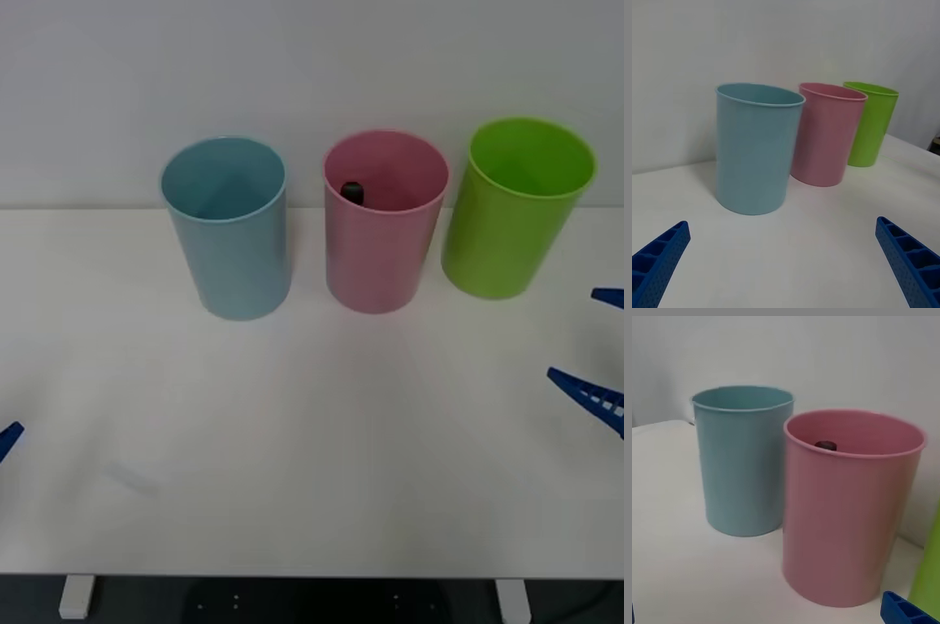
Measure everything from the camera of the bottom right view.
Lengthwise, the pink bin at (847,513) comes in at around 10.5 inches.
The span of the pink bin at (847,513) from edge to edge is 5.5 inches.
